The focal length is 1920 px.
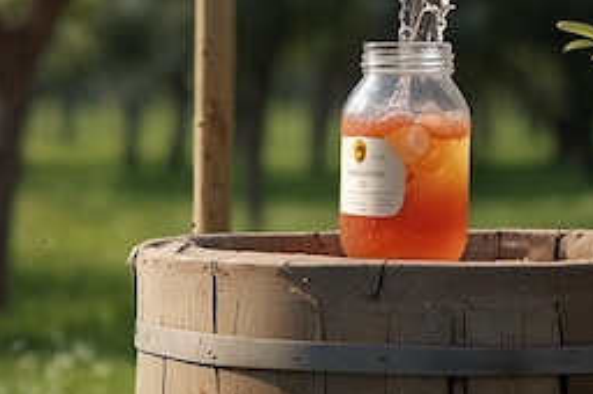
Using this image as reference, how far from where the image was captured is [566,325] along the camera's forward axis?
10.3ft

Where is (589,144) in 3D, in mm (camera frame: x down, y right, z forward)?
(-718, 4033, 26437)

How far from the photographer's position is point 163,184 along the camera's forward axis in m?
30.6

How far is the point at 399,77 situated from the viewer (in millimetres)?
3615

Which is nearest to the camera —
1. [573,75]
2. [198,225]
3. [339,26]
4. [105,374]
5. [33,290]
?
[198,225]

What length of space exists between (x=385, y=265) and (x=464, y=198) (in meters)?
0.49

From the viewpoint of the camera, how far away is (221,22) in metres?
5.02

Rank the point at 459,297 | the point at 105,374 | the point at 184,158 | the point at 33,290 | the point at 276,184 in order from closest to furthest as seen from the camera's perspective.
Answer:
the point at 459,297, the point at 105,374, the point at 33,290, the point at 276,184, the point at 184,158

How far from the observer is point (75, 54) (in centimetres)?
2223

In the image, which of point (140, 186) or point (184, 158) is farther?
point (184, 158)

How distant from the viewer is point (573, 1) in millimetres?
19714

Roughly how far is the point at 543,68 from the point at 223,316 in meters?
21.5

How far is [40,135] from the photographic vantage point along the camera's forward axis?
209 ft

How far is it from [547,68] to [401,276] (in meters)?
21.5

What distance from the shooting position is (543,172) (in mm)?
30143

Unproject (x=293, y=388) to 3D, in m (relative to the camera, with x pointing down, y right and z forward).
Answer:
(0.32, -0.01, 3.20)

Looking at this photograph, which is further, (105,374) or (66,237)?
(66,237)

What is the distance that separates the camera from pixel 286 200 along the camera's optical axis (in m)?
24.9

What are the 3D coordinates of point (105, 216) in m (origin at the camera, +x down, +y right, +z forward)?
(0.23, -2.23, 22.42)

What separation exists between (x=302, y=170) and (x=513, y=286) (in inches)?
1230

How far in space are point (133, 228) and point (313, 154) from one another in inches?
402

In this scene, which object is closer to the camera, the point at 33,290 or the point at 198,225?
the point at 198,225

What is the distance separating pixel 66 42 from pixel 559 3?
17.4ft
